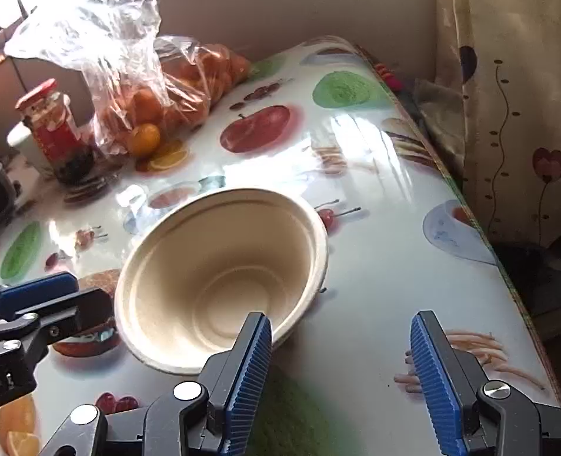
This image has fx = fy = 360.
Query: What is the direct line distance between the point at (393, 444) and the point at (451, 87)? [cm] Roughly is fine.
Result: about 59 centimeters
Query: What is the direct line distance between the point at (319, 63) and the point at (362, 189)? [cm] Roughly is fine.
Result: about 26 centimeters
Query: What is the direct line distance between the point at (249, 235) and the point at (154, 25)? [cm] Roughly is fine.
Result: about 36 centimeters
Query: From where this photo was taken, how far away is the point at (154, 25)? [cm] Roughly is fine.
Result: about 42 centimeters
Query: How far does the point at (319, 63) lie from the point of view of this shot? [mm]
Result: about 445 millimeters
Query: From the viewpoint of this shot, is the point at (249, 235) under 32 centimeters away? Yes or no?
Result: yes
